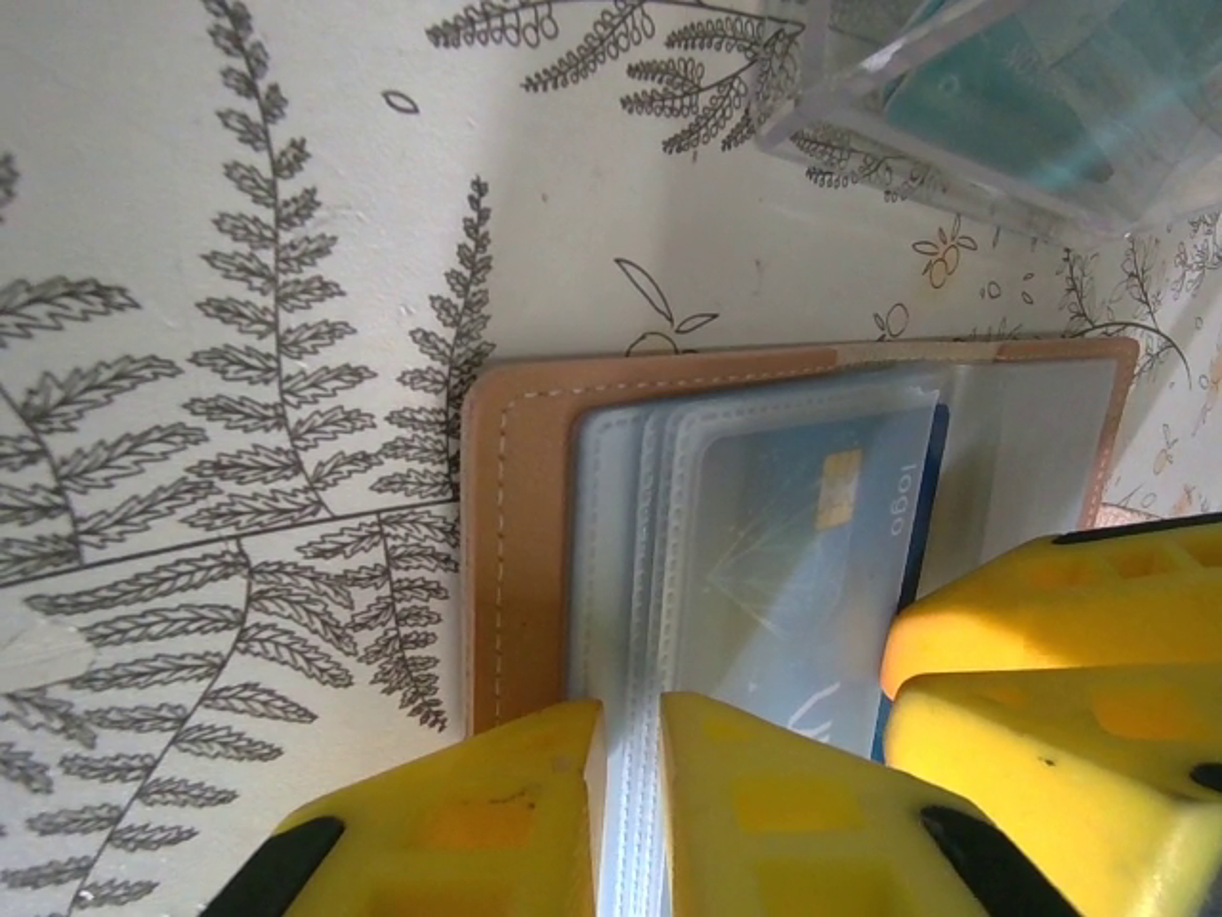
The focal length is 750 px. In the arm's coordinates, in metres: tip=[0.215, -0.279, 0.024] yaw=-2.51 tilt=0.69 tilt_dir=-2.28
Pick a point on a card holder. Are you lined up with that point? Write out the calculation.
Card holder: at (520, 574)
Going straight down, the gripper lands at: (624, 726)
Offset right in the image ≈ -0.011 m
Offset up in the image ≈ 0.023 m
Image right, in the arm's axes = (cos(yaw), sin(yaw)) = (cos(-2.51), sin(-2.51)) = (-0.807, -0.590)
Image up, in the arm's axes = (-sin(yaw), cos(yaw)) = (0.590, -0.807)
Move = offset right × image right + offset up × image up = -0.011 × (-0.807, -0.590) + 0.023 × (0.590, -0.807) = (0.022, -0.012) m
New position = tip + move = (0.215, -0.279) + (0.022, -0.012) = (0.237, -0.291) m
Length of the move = √(0.022² + (-0.012)²) = 0.025 m
Lined up (within 0.02 m)? 0.025 ≥ 0.02, so no
